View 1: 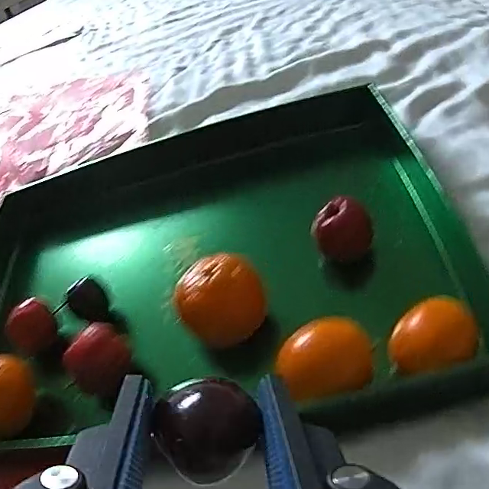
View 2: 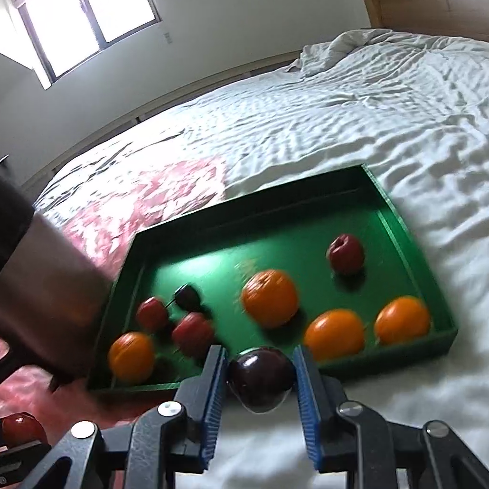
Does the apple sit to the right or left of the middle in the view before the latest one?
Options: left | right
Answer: right
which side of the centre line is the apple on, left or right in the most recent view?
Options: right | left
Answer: right
